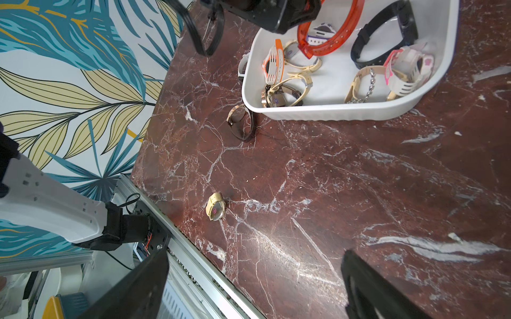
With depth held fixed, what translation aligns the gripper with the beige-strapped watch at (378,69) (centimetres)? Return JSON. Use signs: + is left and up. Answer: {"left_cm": -16.7, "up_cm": 7.9}
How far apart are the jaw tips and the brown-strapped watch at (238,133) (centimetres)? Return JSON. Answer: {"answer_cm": 30.0}
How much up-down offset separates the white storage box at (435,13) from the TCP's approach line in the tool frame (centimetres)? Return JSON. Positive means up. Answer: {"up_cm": 13.2}
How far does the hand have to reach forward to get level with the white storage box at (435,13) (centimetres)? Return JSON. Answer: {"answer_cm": 18.6}
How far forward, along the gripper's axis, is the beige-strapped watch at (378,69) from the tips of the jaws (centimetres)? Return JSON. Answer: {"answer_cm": 19.9}
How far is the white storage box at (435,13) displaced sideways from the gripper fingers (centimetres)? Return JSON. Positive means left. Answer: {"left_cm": -20.6}
